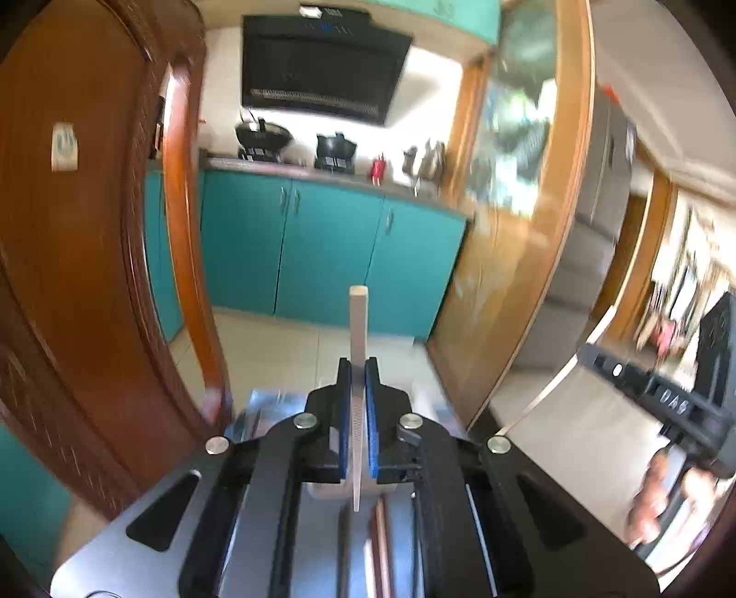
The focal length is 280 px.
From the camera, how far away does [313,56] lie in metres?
1.05

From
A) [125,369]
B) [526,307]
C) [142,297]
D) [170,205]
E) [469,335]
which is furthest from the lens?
[469,335]

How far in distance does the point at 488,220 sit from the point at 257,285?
111.4 centimetres

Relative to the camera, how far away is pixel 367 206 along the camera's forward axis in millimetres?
1183

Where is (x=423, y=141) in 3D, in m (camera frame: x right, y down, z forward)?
(0.405, -0.948, 1.505)

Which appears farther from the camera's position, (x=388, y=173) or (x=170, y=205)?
(x=388, y=173)

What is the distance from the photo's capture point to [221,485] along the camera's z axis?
0.05 metres

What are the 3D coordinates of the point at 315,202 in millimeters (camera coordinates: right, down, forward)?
(-177, -408, 1155)

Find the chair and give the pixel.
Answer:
[92,230]

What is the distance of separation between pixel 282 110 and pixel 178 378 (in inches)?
63.26

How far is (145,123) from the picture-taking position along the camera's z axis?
14.3 cm

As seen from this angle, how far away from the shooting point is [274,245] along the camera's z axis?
121.8cm

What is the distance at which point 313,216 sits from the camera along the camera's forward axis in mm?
1180

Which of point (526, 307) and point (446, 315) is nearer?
point (526, 307)

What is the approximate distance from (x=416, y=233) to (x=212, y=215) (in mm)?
938

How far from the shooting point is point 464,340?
119.4cm

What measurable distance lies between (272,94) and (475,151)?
1172 millimetres

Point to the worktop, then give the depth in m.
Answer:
(305,173), 1.096 m

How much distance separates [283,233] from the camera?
3.929ft
